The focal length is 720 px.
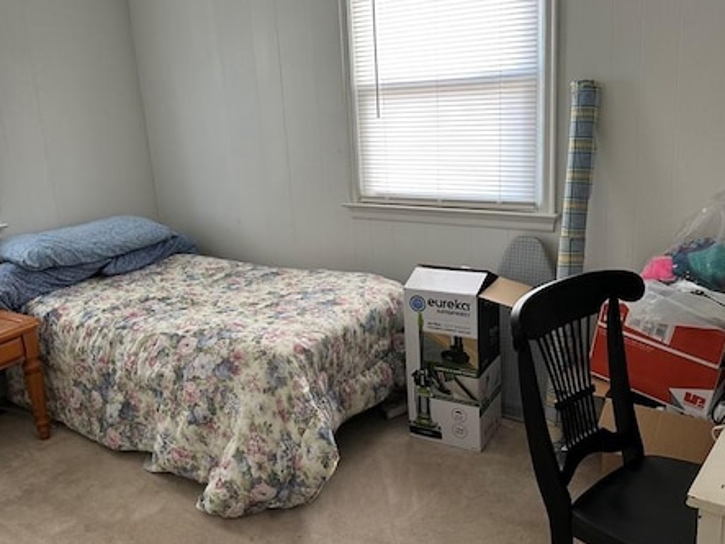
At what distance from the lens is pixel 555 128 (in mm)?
2953

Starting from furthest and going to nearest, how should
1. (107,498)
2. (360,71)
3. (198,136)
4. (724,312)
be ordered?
(198,136)
(360,71)
(107,498)
(724,312)

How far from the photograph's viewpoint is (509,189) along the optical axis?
10.4 feet

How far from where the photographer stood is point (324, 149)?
358 centimetres

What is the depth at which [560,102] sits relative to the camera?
115 inches

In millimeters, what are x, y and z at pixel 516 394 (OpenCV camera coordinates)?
(674, 538, 3265)

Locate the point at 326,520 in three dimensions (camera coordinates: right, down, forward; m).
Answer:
(-0.13, 0.87, 2.56)

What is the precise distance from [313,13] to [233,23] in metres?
0.51

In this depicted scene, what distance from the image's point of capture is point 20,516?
2.63 m

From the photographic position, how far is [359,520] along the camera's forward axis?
8.41 feet

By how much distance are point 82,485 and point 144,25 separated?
2.54m

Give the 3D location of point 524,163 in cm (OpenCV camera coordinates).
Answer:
(68, -46, 309)

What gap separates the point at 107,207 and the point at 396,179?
5.73 feet

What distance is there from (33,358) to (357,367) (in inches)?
56.1

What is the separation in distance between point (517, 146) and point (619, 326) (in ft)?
4.19

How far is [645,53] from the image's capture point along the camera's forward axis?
2712mm

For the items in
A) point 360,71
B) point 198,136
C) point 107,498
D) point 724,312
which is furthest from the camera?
point 198,136

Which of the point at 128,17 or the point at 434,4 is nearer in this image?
the point at 434,4

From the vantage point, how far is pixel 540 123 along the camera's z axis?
2998 millimetres

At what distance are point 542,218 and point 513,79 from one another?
58 centimetres

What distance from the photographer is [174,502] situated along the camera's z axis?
2684 millimetres

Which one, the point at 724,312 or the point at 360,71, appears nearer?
the point at 724,312

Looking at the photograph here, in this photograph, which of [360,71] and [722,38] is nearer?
[722,38]
